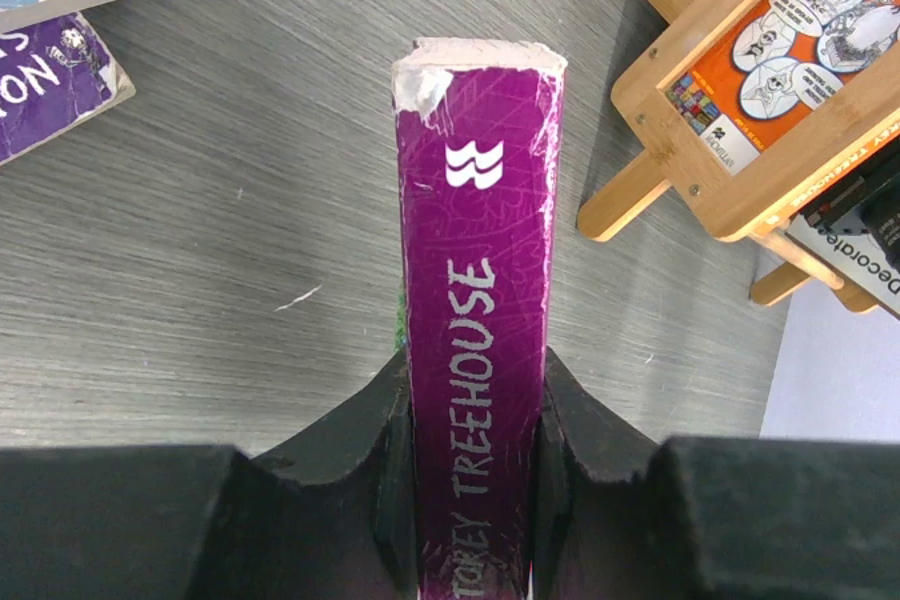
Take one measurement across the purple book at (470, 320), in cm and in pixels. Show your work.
True size ≈ 2.2 cm
Opposite edges: (407, 316), (545, 326)
Size in the image = sqrt((545 - 407)^2 + (326 - 316)^2) = 138 px
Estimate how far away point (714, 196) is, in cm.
34.5
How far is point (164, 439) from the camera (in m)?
0.24
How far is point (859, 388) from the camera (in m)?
0.70
